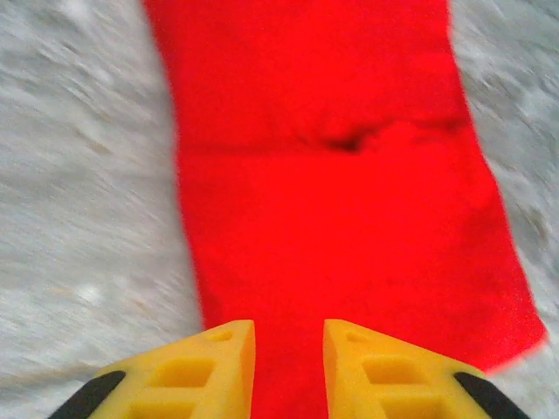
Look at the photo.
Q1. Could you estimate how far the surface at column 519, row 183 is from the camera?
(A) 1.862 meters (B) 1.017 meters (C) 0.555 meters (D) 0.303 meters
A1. D

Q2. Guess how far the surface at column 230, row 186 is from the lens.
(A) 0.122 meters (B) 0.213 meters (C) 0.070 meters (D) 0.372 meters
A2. B

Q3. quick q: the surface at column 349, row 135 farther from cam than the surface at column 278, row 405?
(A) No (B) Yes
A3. B

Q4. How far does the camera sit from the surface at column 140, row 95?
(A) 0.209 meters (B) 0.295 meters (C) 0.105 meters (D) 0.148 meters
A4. A

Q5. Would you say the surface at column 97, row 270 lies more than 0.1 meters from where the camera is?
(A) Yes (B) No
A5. A

